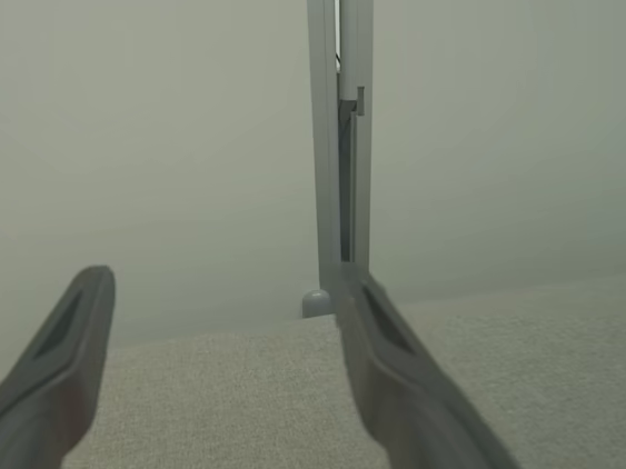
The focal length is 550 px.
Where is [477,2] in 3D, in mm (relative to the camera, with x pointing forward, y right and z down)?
(661, 189, -270)

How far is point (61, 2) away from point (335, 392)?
50.0cm

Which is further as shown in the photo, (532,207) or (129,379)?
(532,207)

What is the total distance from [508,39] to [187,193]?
0.427 meters

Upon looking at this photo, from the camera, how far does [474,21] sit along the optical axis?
0.669 meters

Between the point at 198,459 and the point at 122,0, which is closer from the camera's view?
the point at 198,459

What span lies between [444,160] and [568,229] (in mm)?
211

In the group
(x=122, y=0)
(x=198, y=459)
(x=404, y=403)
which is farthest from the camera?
(x=122, y=0)

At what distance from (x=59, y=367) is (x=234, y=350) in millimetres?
349

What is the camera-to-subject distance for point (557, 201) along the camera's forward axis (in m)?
0.774

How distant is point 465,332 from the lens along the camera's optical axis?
418 mm

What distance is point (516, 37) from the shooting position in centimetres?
68.3

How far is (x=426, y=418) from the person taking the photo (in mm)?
74

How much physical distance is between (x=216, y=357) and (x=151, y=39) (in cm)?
38.0

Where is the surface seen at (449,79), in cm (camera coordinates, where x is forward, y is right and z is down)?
(68.9, 16.4, -18.9)

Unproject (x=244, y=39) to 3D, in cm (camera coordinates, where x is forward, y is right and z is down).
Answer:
(61.1, -7.8, -22.2)

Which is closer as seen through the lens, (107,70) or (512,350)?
(512,350)

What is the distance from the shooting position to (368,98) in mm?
680

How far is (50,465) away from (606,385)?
35.8cm

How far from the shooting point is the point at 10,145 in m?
0.597

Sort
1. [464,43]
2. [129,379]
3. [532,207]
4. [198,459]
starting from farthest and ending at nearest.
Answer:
[532,207] → [464,43] → [129,379] → [198,459]

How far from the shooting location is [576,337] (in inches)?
15.90

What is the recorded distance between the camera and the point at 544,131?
2.407 feet
